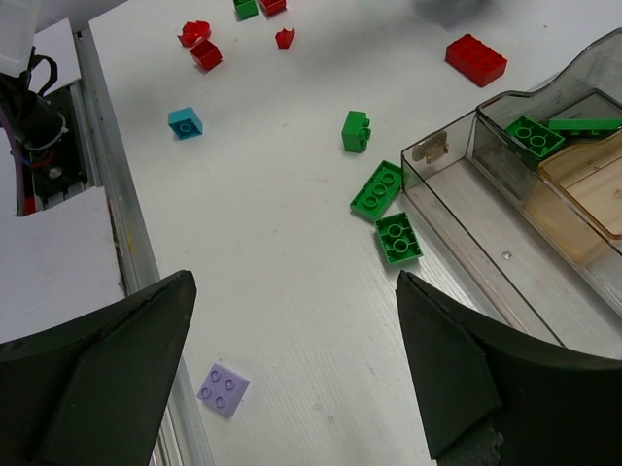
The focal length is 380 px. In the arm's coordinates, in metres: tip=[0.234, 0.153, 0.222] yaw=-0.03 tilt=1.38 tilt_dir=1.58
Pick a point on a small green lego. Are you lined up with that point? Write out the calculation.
Small green lego: at (355, 133)
Spot straight below the gripper: (349, 368)
Error right in the image ≈ 0.019 m
Error up in the image ≈ 0.231 m
Image right, in the arm's axes = (cos(yaw), sin(yaw)) = (cos(-0.03), sin(-0.03)) = (1.000, -0.030)
Image up, in the arm's axes = (-sin(yaw), cos(yaw)) = (0.030, 1.000)
Move = error right × image right + error up × image up = 0.019 × (1.000, -0.030) + 0.231 × (0.030, 1.000) = (0.026, 0.230) m
Goal = tip + move = (0.234, 0.153) + (0.026, 0.230) = (0.260, 0.383) m
Length of the move = √(0.026² + 0.230²) = 0.231 m
Lined up (within 0.02 m)? 0.231 ≥ 0.02, so no
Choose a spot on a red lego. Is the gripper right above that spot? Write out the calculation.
Red lego: at (476, 60)
Spot straight below the gripper: (349, 368)
Error right in the image ≈ 0.159 m
Error up in the image ≈ 0.317 m
Image right, in the arm's axes = (cos(yaw), sin(yaw)) = (cos(-0.03), sin(-0.03)) = (1.000, -0.030)
Image up, in the arm's axes = (-sin(yaw), cos(yaw)) = (0.030, 1.000)
Move = error right × image right + error up × image up = 0.159 × (1.000, -0.030) + 0.317 × (0.030, 1.000) = (0.169, 0.312) m
Goal = tip + move = (0.234, 0.153) + (0.169, 0.312) = (0.403, 0.465) m
Length of the move = √(0.169² + 0.312²) = 0.355 m
Lined up (within 0.02 m)? 0.355 ≥ 0.02, so no
